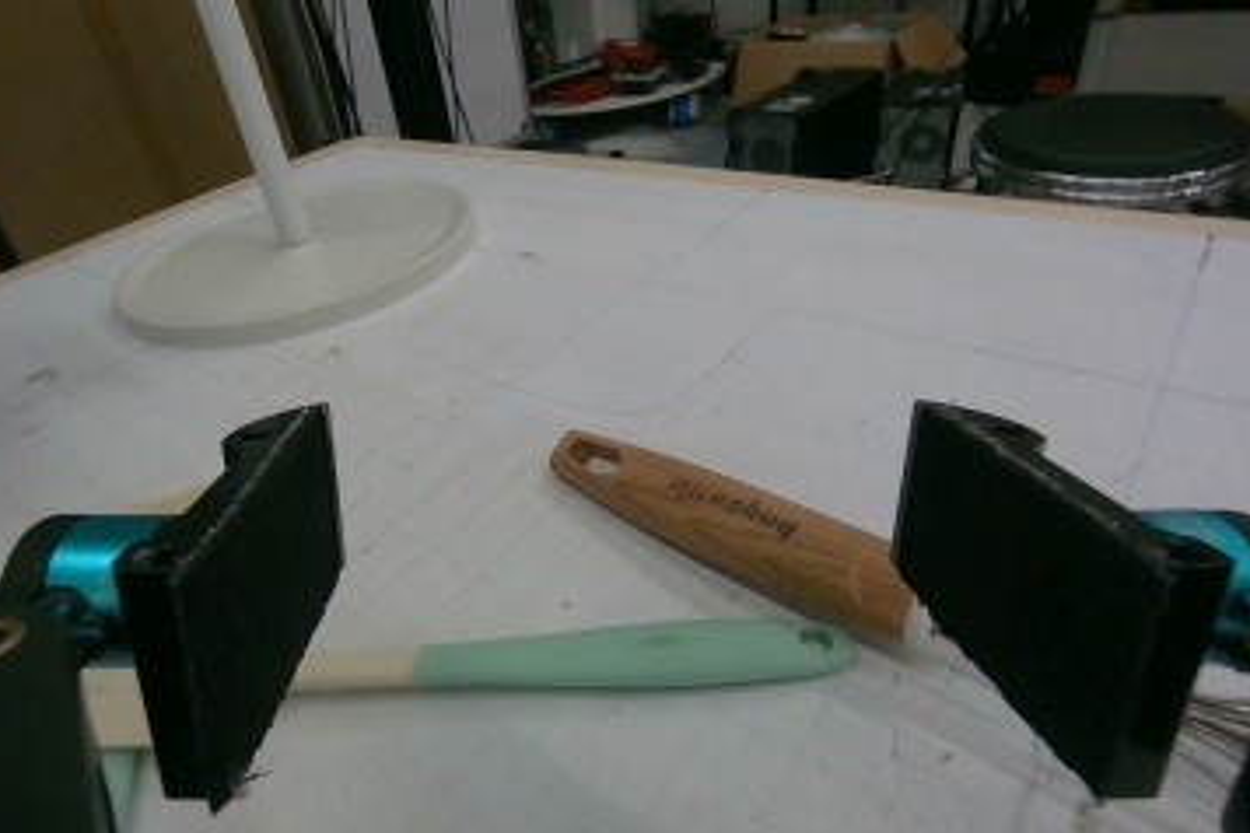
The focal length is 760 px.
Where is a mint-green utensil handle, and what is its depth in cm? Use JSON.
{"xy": [677, 656], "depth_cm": 17.9}
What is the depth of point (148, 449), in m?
0.306
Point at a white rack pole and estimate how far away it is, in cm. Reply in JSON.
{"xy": [225, 57], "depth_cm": 38.8}
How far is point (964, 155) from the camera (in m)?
1.586
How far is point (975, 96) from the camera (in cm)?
245.3
